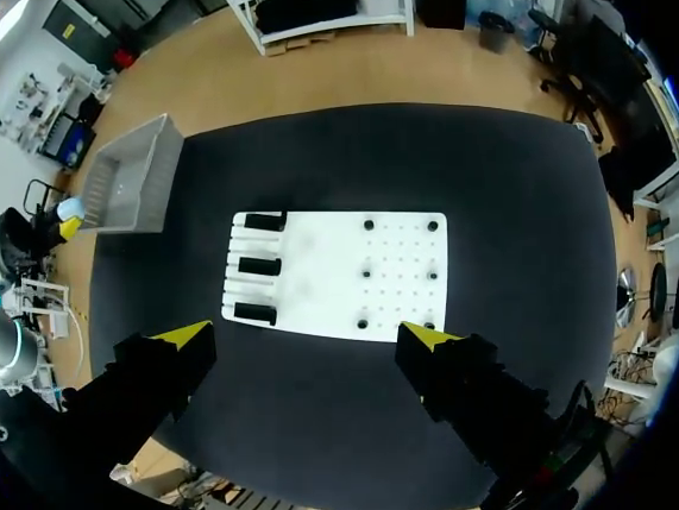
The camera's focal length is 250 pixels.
Query: Based on this photo, what's the distance between point (266, 89) and point (408, 233)?
Options: 222.8 cm | 155.3 cm
Result: 155.3 cm
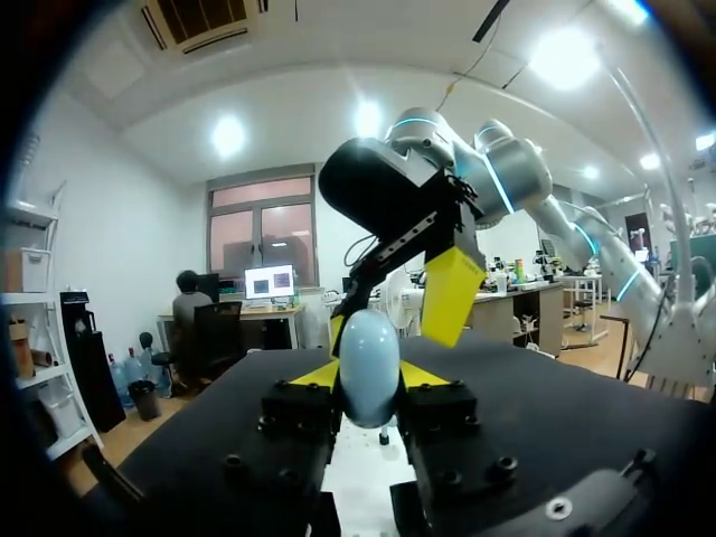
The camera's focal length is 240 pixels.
Query: Based on this photo, what's the distance between point (234, 125) and point (292, 285)?
Options: 1368.9 cm | 693.2 cm | 351.1 cm | 177.8 cm
Result: 177.8 cm
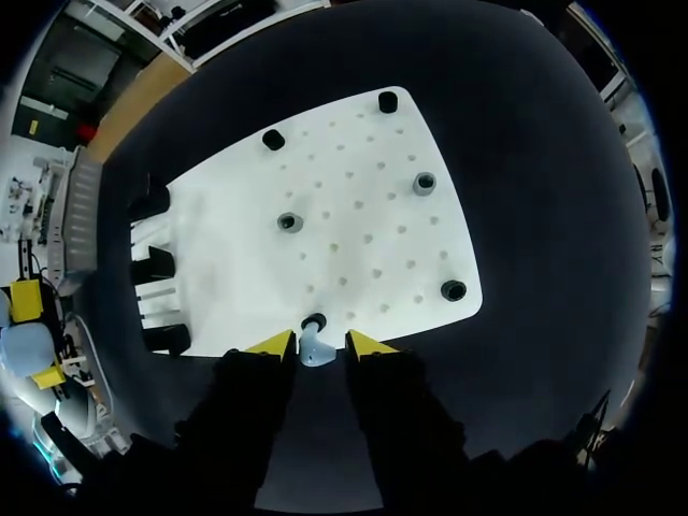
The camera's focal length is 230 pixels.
Query: Based on this photo, what's the distance between point (283, 300) and point (167, 167)?
Options: 41.3 cm | 18.8 cm
Result: 18.8 cm
